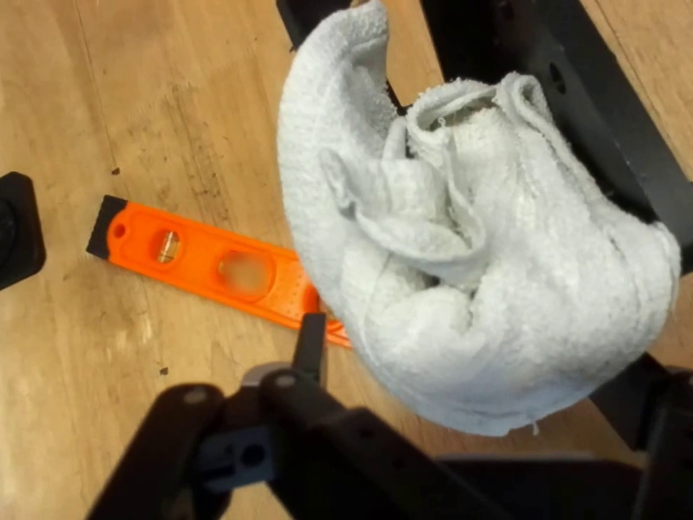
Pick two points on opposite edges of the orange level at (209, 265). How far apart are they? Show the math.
Physical size ≈ 3.9 cm
Opposite edges: (199, 294), (222, 230)
Size in the image = √((222 - 199)² + (294 - 230)²) = 68 px
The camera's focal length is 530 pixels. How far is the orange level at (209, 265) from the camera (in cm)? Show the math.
Distance from the camera = focal length × physical size / size in the image = 530 × 3.9 / 68 = 30.4 cm
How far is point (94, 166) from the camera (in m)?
0.362
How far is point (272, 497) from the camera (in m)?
0.288
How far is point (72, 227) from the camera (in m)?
0.360
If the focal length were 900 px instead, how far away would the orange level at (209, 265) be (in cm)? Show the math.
Distance from the camera = focal length × physical size / size in the image = 900 × 3.9 / 68 = 51.6 cm
